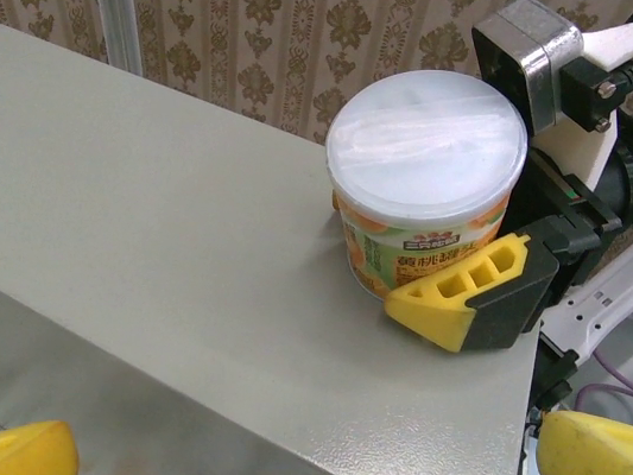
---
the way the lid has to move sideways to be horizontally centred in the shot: left.
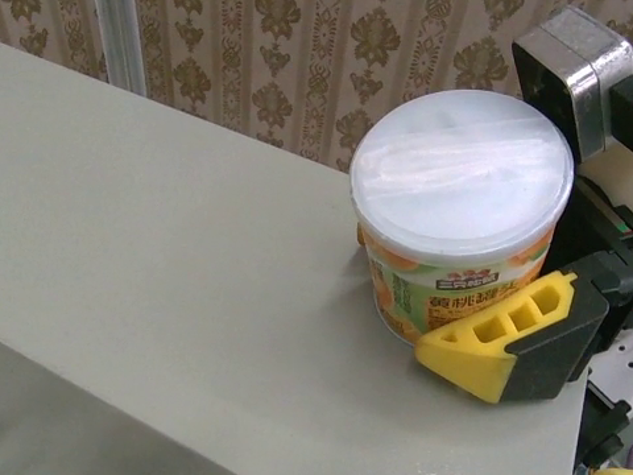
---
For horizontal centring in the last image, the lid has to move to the left.
